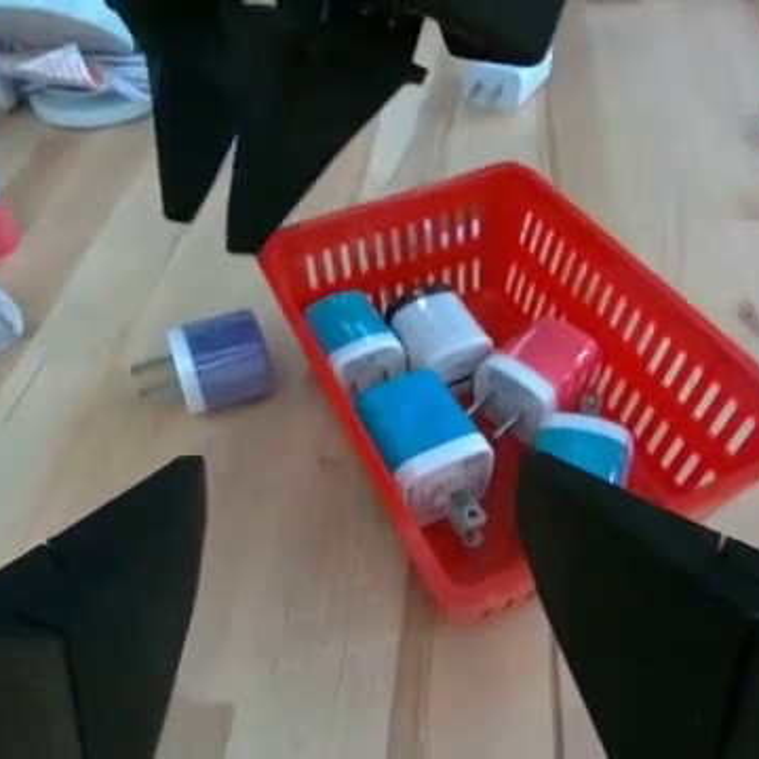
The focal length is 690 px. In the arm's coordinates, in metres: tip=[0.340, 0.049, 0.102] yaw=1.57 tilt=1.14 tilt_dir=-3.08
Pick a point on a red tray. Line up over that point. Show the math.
Red tray: at (696, 401)
Where the gripper would land: (406, 728)
Error right in the image ~ 0.094 m
Error up in the image ~ 0.074 m
Image right, in the arm's axes = (cos(yaw), sin(yaw)) = (cos(1.57), sin(1.57)) = (0.001, 1.000)
Image up, in the arm's axes = (-sin(yaw), cos(yaw)) = (-1.000, 0.001)
Move = error right * image right + error up * image up = 0.094 * (0.001, 1.000) + 0.074 * (-1.000, 0.001) = (-0.074, 0.094) m
Goal = tip + move = (0.340, 0.049) + (-0.074, 0.094) = (0.266, 0.143) m
Distance to move = sqrt((-0.074)**2 + 0.094**2) = 0.120 m
Lined up already (within 0.02 m)? 0.120 >= 0.02, so no
